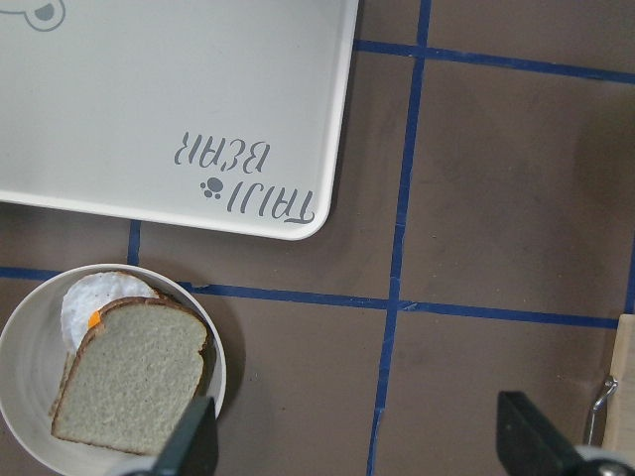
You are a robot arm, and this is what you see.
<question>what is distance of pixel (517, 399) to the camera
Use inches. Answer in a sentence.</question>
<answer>The camera is separated from pixel (517, 399) by 5.4 inches.</answer>
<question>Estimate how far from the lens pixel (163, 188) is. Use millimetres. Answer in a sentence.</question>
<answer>Pixel (163, 188) lies at roughly 420 millimetres from the camera.</answer>
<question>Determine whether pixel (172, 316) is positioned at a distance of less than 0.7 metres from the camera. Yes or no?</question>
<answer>Yes.</answer>
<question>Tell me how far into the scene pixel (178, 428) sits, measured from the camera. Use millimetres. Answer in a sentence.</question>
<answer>The range from the camera to pixel (178, 428) is 124 millimetres.</answer>
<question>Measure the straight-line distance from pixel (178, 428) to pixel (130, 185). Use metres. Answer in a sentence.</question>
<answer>Taking depth into account, pixel (178, 428) and pixel (130, 185) are 0.338 metres apart.</answer>
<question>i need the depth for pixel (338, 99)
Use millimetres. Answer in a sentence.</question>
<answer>Looking through the camera, pixel (338, 99) is about 417 millimetres away.</answer>
